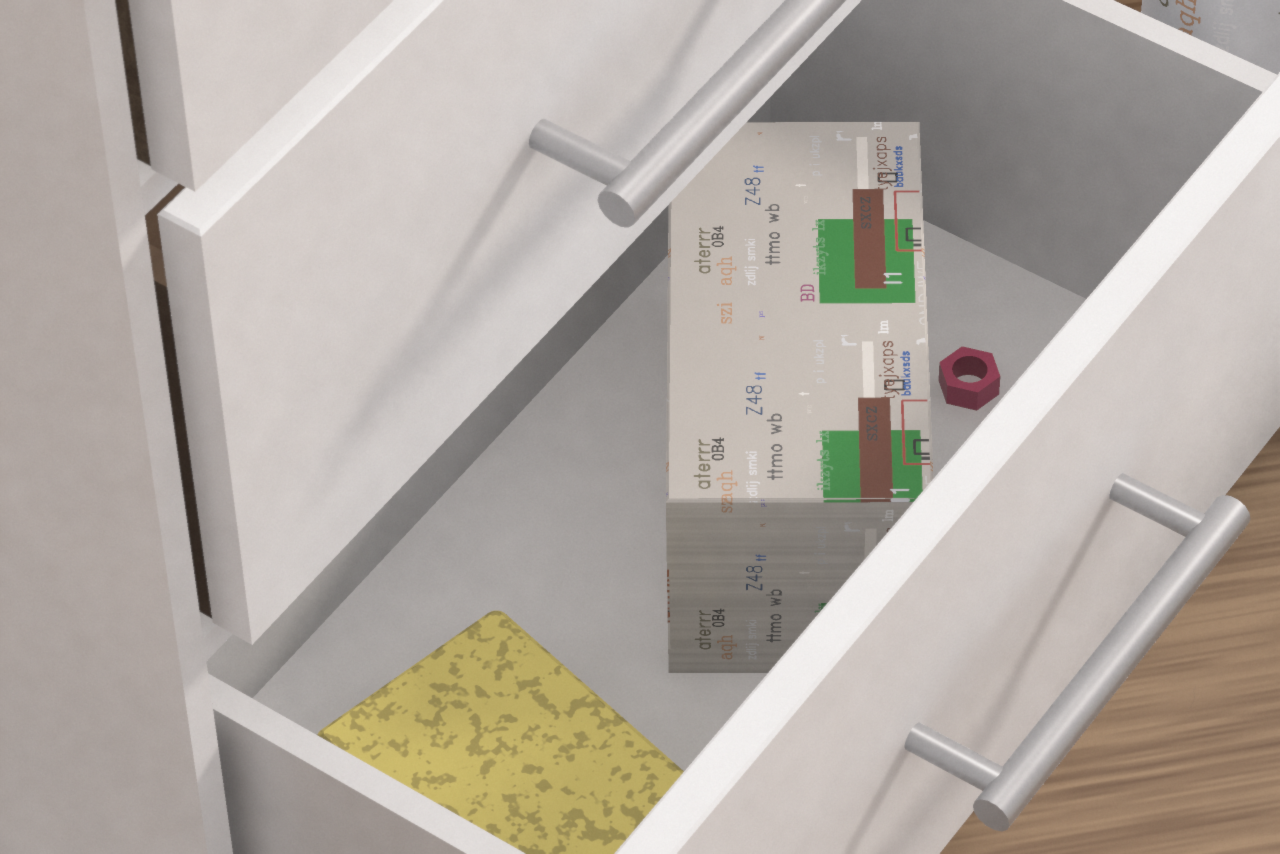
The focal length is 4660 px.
Input: what is distance between the nut located at column 969, row 366 and the box located at column 790, row 380
Output: That's roughly 0.11 m.
Input: Straight-line distance, point column 216, row 341 to point column 375, row 819?
Output: Approximately 0.16 m.
Input: Camera-to-point column 216, row 341 range?
Output: I'd say 1.03 m.
Input: Distance from point column 1235, row 752 to point column 152, row 223?
Output: That's roughly 0.34 m.
Input: I'd like the distance from the camera to the nut located at column 969, row 366.
Output: 1.37 m, roughly.
